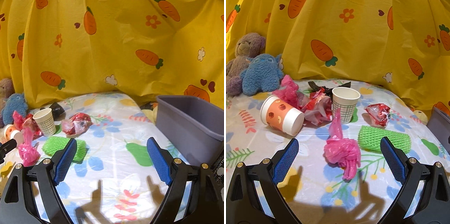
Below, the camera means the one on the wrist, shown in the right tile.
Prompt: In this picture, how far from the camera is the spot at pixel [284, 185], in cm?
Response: about 11.8 cm

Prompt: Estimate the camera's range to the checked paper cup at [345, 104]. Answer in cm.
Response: about 23.5 cm

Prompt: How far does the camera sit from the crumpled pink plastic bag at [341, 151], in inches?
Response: about 5.9 in

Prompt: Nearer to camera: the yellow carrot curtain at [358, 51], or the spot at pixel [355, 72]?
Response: the yellow carrot curtain at [358, 51]

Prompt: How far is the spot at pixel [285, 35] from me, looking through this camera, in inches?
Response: about 13.9 in

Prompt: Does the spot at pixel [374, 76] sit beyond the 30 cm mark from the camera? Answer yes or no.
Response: yes

